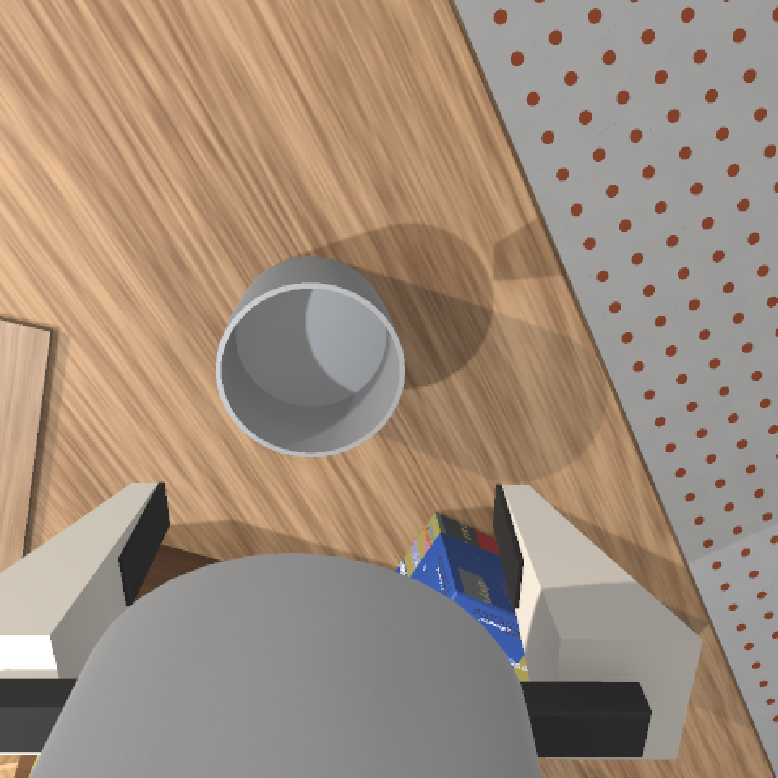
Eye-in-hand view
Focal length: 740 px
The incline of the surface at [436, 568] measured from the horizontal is 90°.
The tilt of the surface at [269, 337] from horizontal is 0°.
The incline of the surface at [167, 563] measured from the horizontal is 90°.
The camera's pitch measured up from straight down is 24°.
